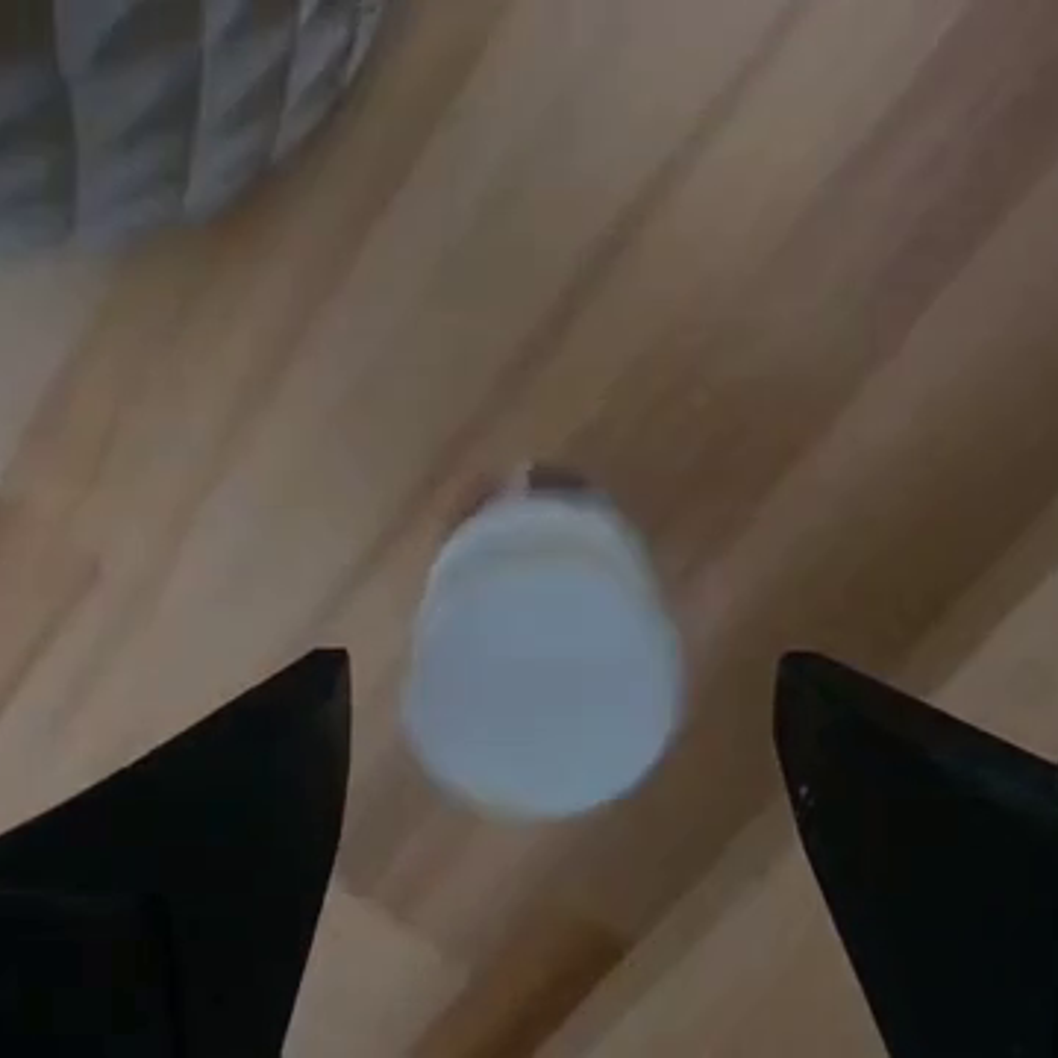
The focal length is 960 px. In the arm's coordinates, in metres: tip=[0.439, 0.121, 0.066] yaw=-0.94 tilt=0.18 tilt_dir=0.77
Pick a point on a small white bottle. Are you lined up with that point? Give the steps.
Small white bottle: pixel (542, 692)
Where the gripper would land: (579, 691)
Gap right in the image ≈ -0.004 m
Gap up in the image ≈ 0.001 m
Image right, in the arm's axes = (cos(yaw), sin(yaw)) = (cos(-0.94), sin(-0.94)) = (0.590, -0.808)
Image up, in the arm's axes = (-sin(yaw), cos(yaw)) = (0.808, 0.590)
Move = gap right * image right + gap up * image up = -0.004 * (0.590, -0.808) + 0.001 * (0.808, 0.590) = (-0.002, 0.004) m
New position = tip + move = (0.439, 0.121) + (-0.002, 0.004) = (0.437, 0.125) m
Distance to move = sqrt((-0.002)^2 + 0.004^2) = 0.004 m
Lined up (within 0.02 m)? 0.004 < 0.02, so yes
